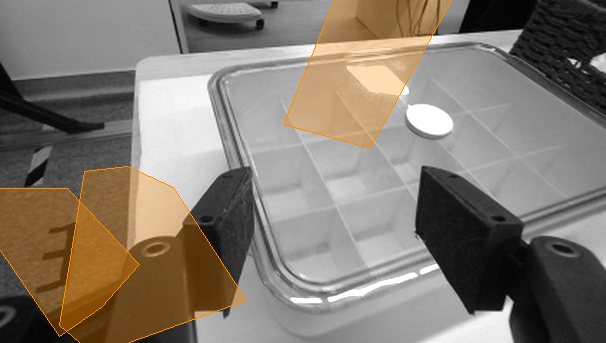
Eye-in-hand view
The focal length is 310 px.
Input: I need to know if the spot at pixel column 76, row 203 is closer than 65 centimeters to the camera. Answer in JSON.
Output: {"answer": false}
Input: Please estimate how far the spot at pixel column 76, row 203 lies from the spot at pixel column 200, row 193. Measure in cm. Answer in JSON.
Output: {"answer_cm": 94.5}
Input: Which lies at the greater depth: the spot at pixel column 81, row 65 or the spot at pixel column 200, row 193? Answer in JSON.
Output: {"answer": "spot at pixel column 81, row 65"}
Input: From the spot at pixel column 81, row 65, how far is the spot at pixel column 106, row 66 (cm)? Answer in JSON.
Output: {"answer_cm": 8.7}
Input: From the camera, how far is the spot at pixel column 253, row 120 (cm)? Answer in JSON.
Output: {"answer_cm": 28.5}
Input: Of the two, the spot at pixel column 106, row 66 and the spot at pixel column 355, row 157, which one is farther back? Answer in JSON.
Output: {"answer": "spot at pixel column 106, row 66"}
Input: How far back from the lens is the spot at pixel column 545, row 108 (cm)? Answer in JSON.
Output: {"answer_cm": 28.4}
